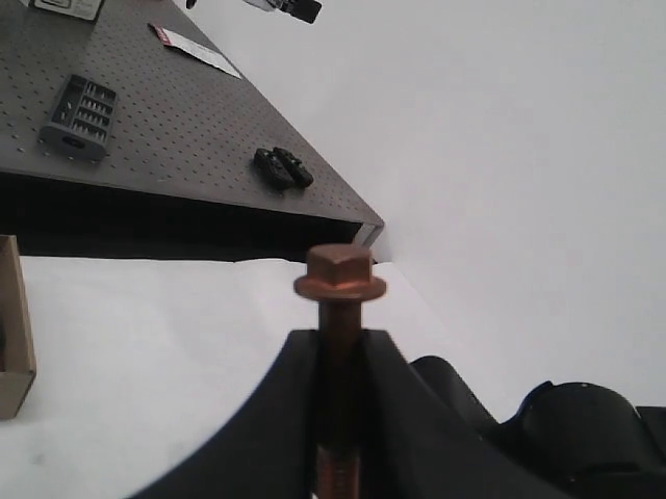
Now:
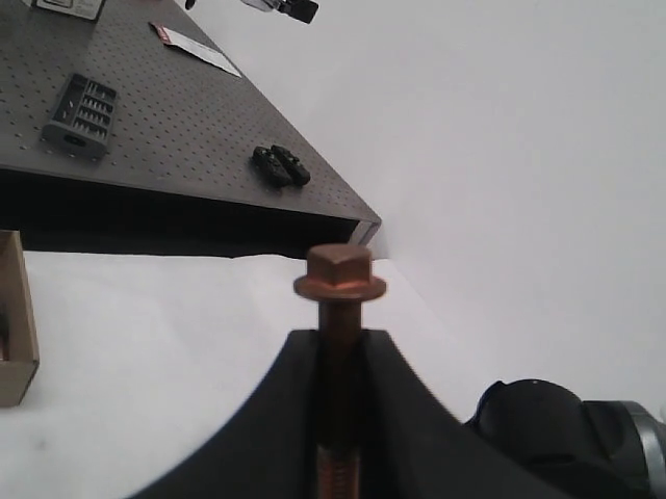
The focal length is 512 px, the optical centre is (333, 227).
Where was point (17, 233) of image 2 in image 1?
[13, 238]
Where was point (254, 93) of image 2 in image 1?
[255, 94]
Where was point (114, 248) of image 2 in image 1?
[114, 253]
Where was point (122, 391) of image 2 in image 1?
[122, 401]
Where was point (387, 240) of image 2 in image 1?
[390, 243]
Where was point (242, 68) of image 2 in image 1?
[242, 69]
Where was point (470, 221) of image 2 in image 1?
[475, 224]
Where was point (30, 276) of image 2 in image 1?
[27, 282]
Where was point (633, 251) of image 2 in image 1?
[642, 253]
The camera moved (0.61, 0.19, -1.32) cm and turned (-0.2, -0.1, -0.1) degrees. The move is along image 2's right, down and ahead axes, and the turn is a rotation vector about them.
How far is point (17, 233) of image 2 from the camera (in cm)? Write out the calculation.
Same point in image 1: (13, 238)
Lens distortion: small
Without the rotation = (13, 238) rotated by (0.2, 0.1, 0.1) degrees = (14, 236)
Parallax in x = 14 - 17 = -3 px, too small to triangulate
Depth ~ 45.9 cm
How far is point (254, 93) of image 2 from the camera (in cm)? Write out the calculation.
Same point in image 1: (255, 94)
Lens distortion: small
Without the rotation = (255, 94) rotated by (0.2, 0.1, 0.1) degrees = (256, 92)
Parallax in x = 256 - 254 = 2 px, too small to triangulate
Depth ~ 125.3 cm
